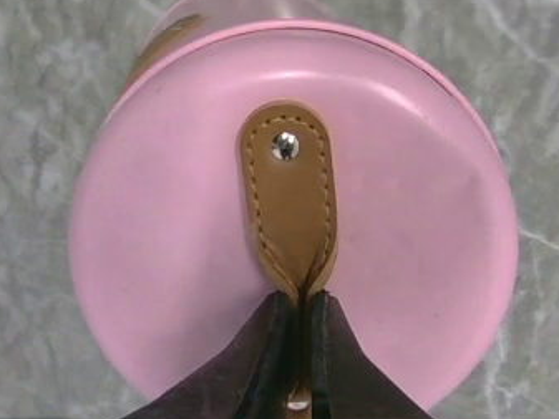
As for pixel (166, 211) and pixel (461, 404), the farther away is pixel (461, 404).
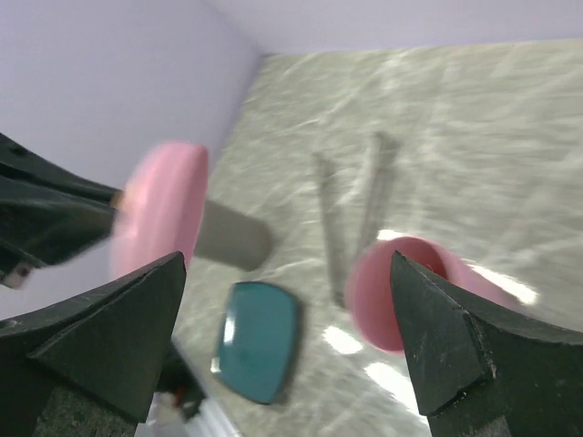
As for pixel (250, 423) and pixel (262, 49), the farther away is pixel (262, 49).
